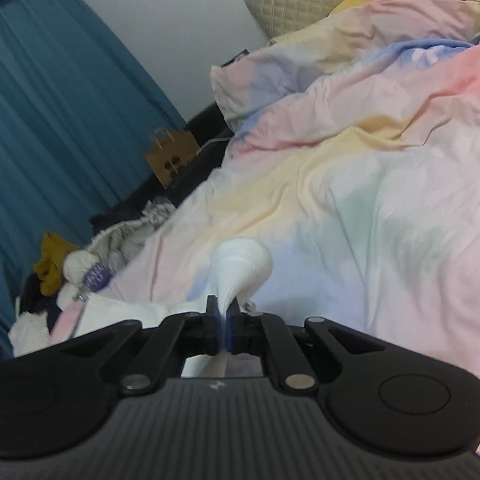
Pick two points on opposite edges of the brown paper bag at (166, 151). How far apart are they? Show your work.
True size ≈ 27.1 cm
Opposite edges: (151, 168), (186, 131)
Size in the image = √((186 − 151)² + (168 − 131)²) = 51 px
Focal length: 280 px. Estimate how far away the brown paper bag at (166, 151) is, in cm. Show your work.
Distance from the camera = focal length × true size ÷ size in the image = 280 × 27.1 ÷ 51 = 148.8 cm
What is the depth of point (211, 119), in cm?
143.5
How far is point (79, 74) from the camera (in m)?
1.412
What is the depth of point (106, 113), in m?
1.532
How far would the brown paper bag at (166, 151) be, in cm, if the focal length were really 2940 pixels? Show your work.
Distance from the camera = focal length × true size ÷ size in the image = 2940 × 27.1 ÷ 51 = 1562.2 cm
